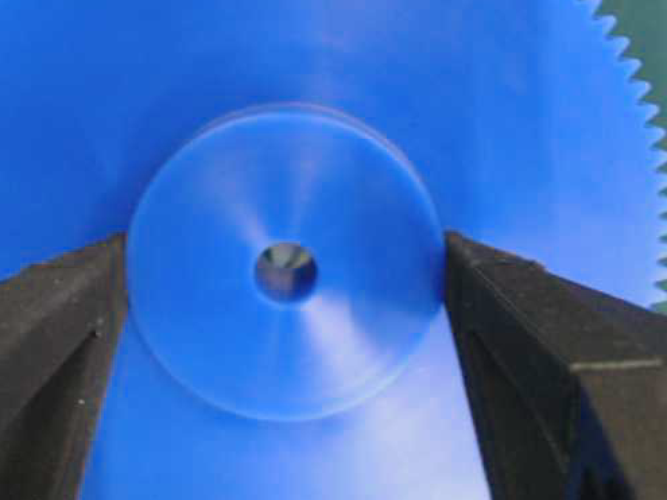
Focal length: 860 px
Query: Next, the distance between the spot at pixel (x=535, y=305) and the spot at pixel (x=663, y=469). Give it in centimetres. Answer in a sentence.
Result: The distance separating the spot at pixel (x=535, y=305) and the spot at pixel (x=663, y=469) is roughly 3.6 cm.
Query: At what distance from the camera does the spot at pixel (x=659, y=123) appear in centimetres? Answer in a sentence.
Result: The distance between the lens and the spot at pixel (x=659, y=123) is 24.7 cm.
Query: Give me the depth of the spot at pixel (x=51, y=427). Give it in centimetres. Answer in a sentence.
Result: The camera sees the spot at pixel (x=51, y=427) at a depth of 13.3 cm.
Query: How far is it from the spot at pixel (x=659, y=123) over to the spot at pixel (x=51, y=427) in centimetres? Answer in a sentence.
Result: Going straight from the spot at pixel (x=659, y=123) to the spot at pixel (x=51, y=427) covers 18.9 cm.
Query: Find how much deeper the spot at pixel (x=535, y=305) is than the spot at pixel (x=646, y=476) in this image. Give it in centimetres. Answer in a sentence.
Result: Taking the spot at pixel (x=646, y=476) as the reference, the spot at pixel (x=535, y=305) is farther away by 3.4 cm.
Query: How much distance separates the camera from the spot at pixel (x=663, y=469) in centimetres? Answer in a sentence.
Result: The spot at pixel (x=663, y=469) lies at roughly 8.7 cm from the camera.
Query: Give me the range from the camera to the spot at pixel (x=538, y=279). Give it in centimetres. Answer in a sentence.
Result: From the look of it, the spot at pixel (x=538, y=279) is 13.1 cm from the camera.
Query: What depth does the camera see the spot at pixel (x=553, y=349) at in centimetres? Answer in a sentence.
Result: The range from the camera to the spot at pixel (x=553, y=349) is 10.5 cm.
